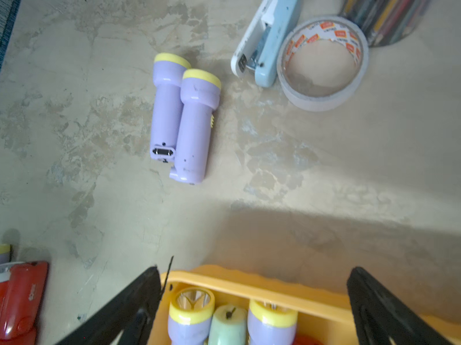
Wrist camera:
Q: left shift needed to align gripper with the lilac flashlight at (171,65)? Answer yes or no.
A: Yes.
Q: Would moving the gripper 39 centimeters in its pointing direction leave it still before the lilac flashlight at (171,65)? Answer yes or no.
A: No.
